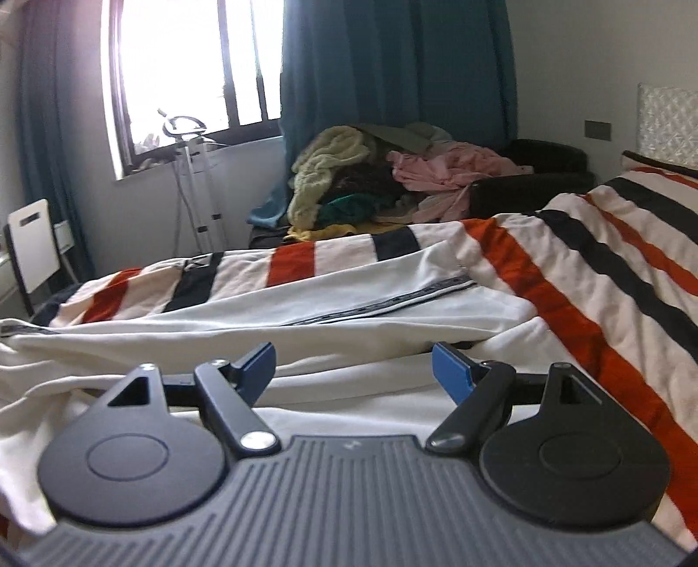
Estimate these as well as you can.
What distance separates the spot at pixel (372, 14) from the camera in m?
1.33 metres.
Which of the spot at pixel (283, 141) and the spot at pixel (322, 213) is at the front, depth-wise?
The spot at pixel (322, 213).
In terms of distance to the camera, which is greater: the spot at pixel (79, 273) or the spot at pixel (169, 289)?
The spot at pixel (79, 273).
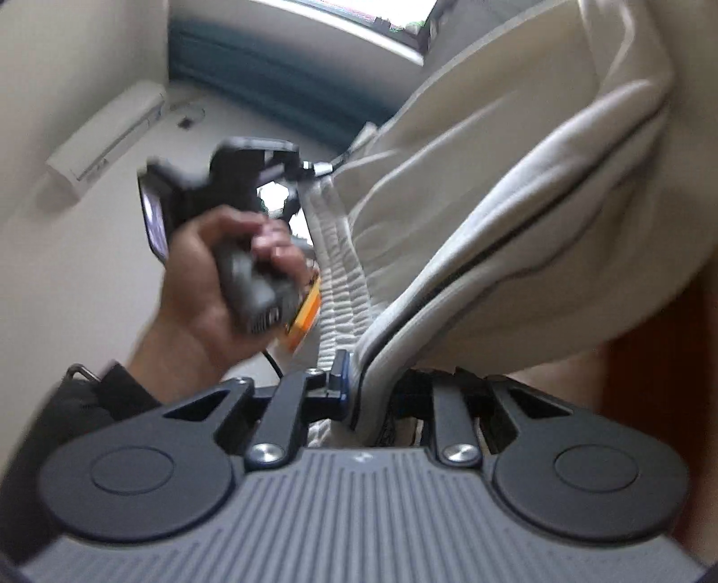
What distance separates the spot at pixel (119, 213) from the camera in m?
2.03 metres.
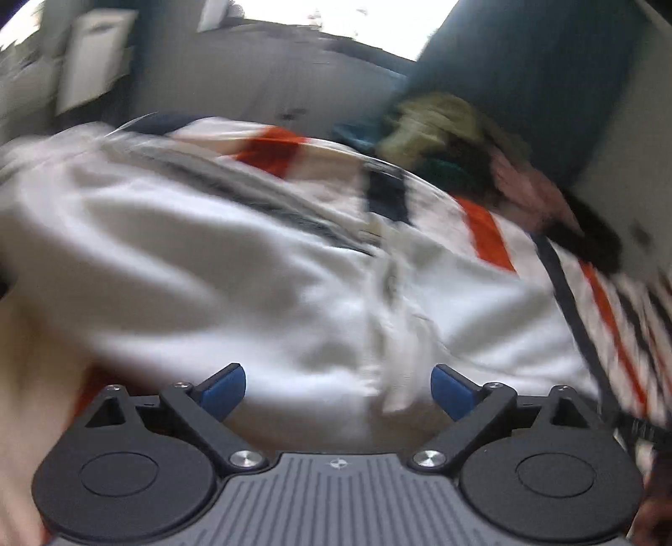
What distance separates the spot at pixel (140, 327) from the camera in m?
0.18 metres.
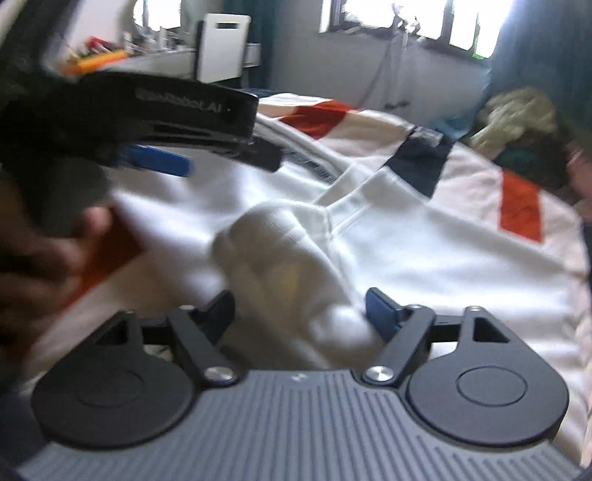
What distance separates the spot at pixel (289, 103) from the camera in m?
0.58 metres.
